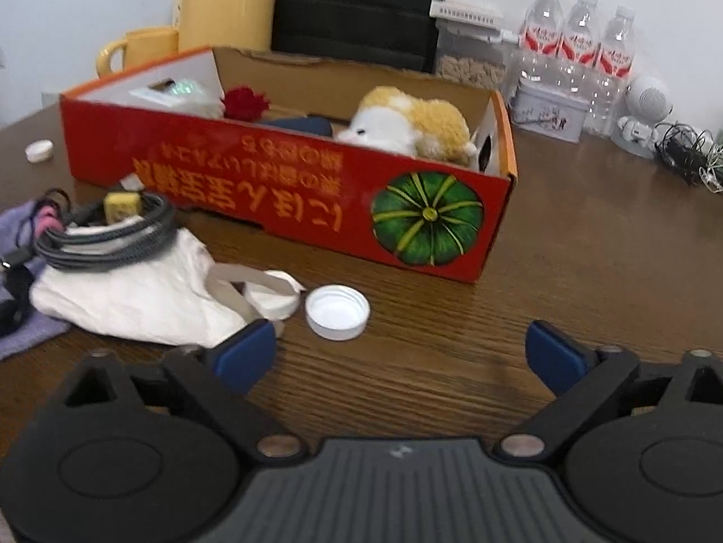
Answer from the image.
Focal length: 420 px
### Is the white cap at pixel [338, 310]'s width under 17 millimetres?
Nope.

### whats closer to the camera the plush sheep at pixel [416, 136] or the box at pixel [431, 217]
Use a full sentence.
Between the plush sheep at pixel [416, 136] and the box at pixel [431, 217], the lens is nearest to the box.

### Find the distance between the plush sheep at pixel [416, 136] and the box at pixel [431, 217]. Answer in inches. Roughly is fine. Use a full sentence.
From the plush sheep at pixel [416, 136] to the box at pixel [431, 217] it is 4 inches.

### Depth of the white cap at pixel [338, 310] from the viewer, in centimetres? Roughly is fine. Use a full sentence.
The white cap at pixel [338, 310] sits 19 centimetres from the camera.

